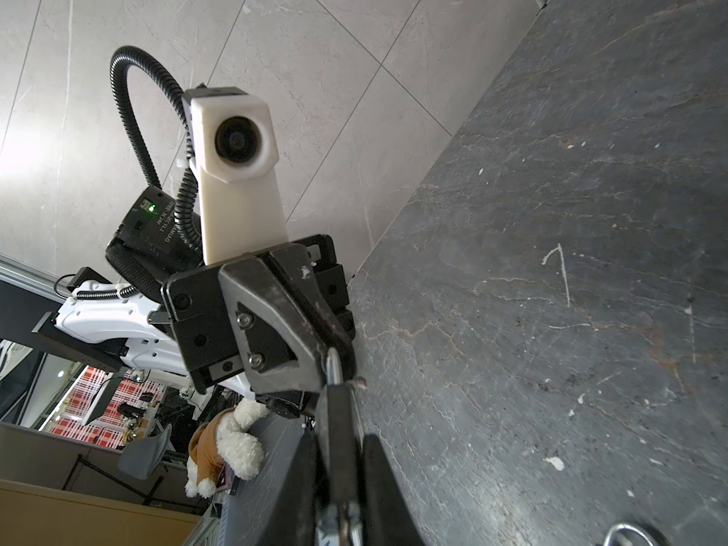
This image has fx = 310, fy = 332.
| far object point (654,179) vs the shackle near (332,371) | Point (654,179). |
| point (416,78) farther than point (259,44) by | 9.0 cm. |
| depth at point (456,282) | 43.2 cm. |
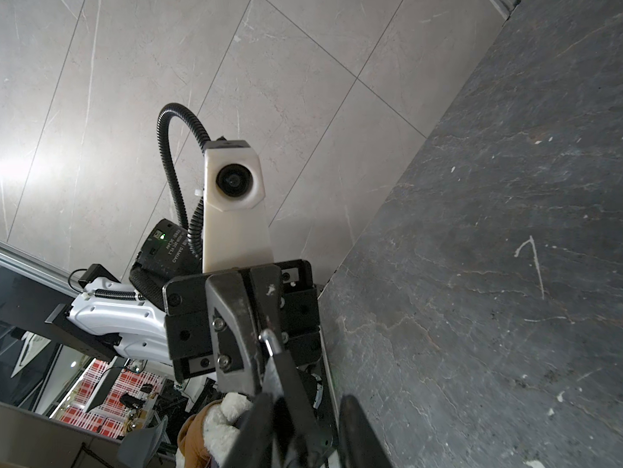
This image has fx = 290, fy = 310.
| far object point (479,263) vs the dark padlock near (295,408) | Point (479,263). |
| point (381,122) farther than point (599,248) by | 42.3 cm. |
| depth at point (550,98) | 37.7 cm. |
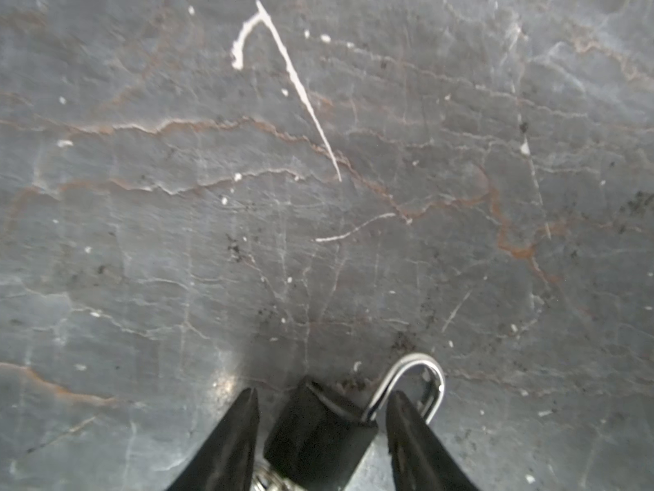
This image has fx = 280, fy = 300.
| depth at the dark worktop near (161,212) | 10.2 cm. |
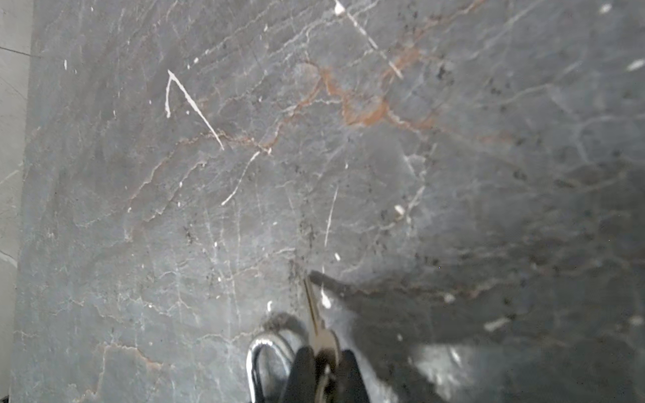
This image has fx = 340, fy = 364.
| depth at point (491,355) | 8.5 cm. |
